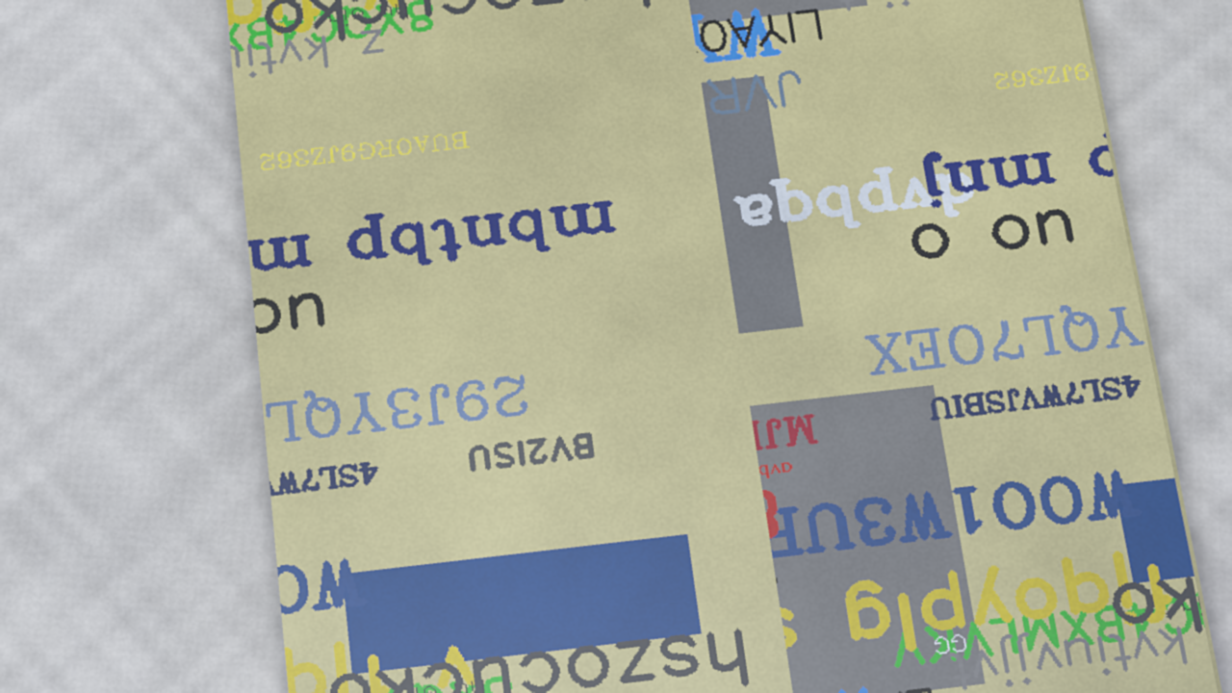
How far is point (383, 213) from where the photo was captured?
76.6 cm

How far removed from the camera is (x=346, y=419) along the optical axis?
747 mm

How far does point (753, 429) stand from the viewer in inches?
29.34

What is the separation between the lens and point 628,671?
72.4cm

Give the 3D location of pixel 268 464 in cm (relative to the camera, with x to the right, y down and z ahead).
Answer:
(-6.6, 2.2, 74.3)

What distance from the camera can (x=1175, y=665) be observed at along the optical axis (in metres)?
0.723

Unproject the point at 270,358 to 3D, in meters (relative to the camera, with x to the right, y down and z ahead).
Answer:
(-0.066, 0.002, 0.753)

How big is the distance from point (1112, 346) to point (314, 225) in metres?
0.156

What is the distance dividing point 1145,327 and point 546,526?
122 mm

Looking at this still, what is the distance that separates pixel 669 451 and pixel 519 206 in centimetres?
6.0

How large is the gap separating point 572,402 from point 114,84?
0.126 meters

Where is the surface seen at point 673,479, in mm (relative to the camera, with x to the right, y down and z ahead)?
(11, 25, 741)

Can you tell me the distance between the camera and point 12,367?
2.535ft

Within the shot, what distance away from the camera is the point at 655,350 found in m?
0.753

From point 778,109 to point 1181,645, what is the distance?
13.5 cm

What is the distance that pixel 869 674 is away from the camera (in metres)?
0.723

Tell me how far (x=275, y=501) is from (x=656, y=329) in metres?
0.080

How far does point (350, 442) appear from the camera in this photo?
74.5 centimetres
